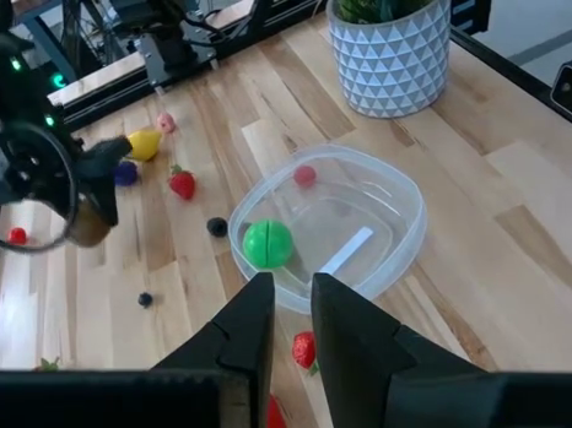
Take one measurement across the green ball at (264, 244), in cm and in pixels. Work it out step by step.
Real span ≈ 4.8 cm
Edges: (243, 244), (292, 244)
Apparent span = 292 − 243 = 49 px
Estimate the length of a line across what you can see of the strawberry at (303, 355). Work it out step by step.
Real span ≈ 2.9 cm
Edges: (302, 333), (305, 368)
Apparent span = √((305 − 302)² + (368 − 333)²) = 35 px
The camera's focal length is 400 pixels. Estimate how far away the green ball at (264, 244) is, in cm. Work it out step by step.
Depth = focal length × real span / apparent span = 400 × 4.8 / 49 = 39.2 cm
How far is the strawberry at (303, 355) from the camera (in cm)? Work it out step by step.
Depth = focal length × real span / apparent span = 400 × 2.9 / 35 = 33.1 cm
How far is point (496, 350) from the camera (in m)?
0.309
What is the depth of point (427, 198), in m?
0.407
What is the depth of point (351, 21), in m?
0.417
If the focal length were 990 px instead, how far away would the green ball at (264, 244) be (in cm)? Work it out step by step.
Depth = focal length × real span / apparent span = 990 × 4.8 / 49 = 97.0 cm
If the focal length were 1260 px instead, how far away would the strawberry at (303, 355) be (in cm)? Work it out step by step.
Depth = focal length × real span / apparent span = 1260 × 2.9 / 35 = 104.4 cm
